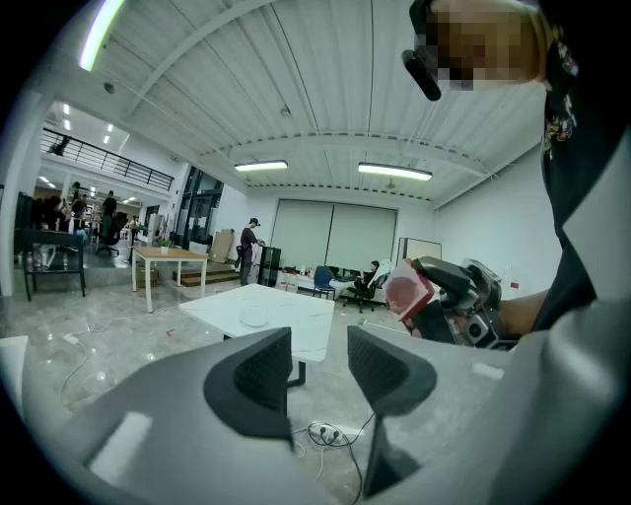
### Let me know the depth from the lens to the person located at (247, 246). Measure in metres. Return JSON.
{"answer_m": 3.14}

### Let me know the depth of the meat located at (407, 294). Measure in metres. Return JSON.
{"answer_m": 0.16}

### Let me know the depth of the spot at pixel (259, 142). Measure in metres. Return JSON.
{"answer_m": 2.22}

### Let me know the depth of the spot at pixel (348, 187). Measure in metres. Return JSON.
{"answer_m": 3.72}

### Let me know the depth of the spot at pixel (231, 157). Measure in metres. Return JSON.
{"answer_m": 2.63}

